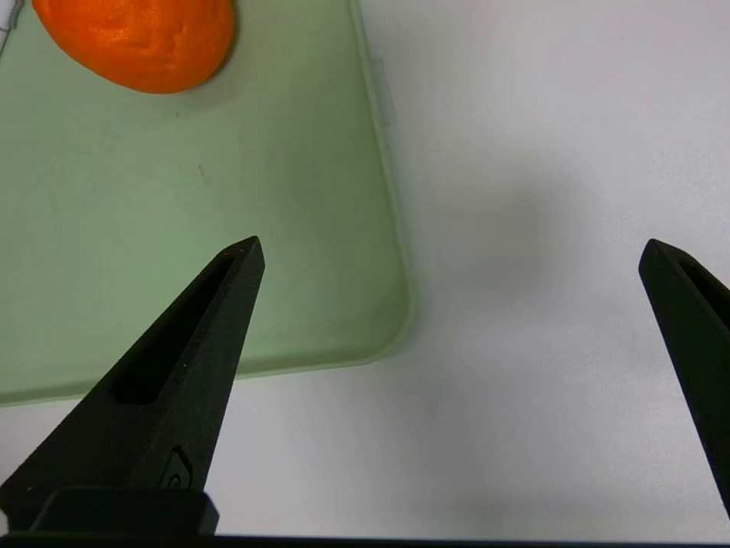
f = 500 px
Is the gap between the camera and the tray at (145, 267) smaller than 20 cm? Answer yes or no. Answer: No.
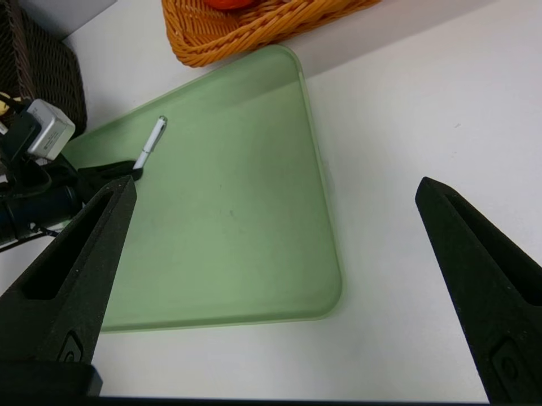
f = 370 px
Is the gap between the camera and the dark brown wicker basket at (53, 78) smaller than 100 cm? Answer yes or no. Answer: Yes.
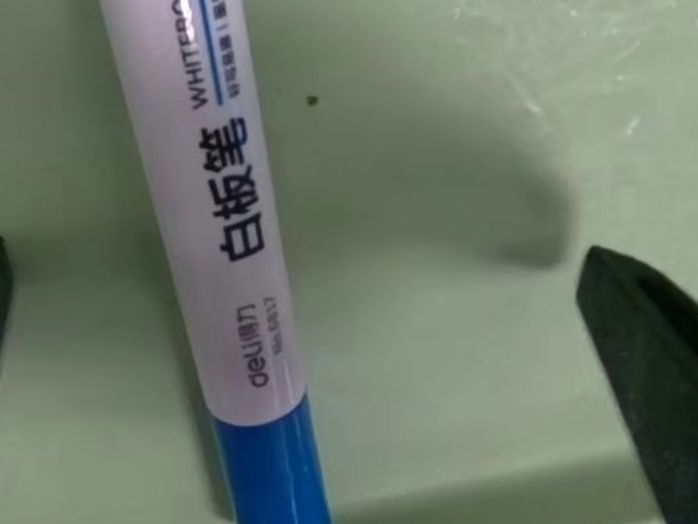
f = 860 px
Is the gap between the camera and the marker at (213, 151) smaller than 6 cm? Answer yes or no. Answer: No.
